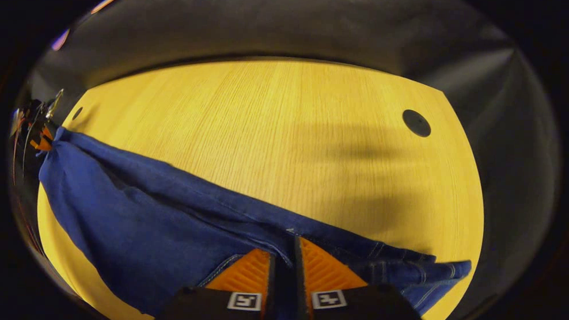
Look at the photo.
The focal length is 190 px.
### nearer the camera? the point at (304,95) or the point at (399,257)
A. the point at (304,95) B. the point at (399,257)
B.

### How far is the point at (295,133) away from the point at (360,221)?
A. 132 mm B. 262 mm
A.

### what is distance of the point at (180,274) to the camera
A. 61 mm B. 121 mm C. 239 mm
B.

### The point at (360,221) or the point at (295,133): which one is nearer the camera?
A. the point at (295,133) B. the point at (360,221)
B.

